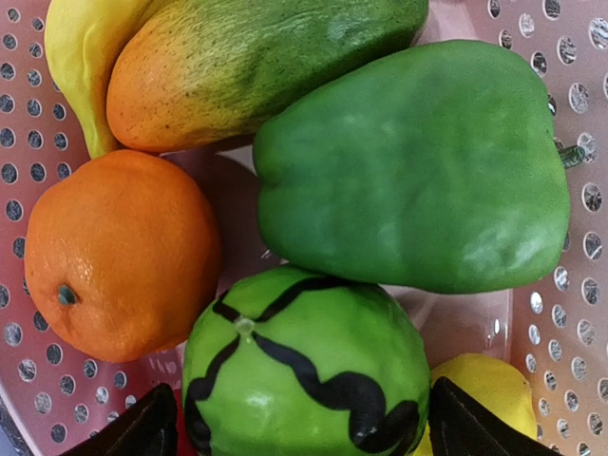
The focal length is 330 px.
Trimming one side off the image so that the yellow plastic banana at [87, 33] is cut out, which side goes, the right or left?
left
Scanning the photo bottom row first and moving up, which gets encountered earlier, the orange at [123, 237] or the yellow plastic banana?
the orange
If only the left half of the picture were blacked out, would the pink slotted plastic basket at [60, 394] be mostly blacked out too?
yes
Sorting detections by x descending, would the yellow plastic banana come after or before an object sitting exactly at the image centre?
after
